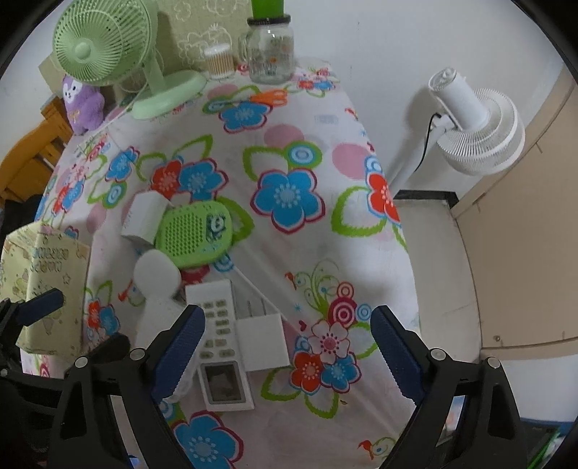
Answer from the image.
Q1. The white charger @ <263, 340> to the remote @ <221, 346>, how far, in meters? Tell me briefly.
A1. Approximately 0.038 m.

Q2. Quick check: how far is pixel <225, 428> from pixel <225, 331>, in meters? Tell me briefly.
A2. I get 0.107 m.

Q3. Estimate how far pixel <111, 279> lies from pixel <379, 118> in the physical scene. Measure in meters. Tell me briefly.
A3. It's about 0.768 m.

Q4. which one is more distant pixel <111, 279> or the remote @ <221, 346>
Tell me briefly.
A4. Pixel <111, 279> sits farther back.

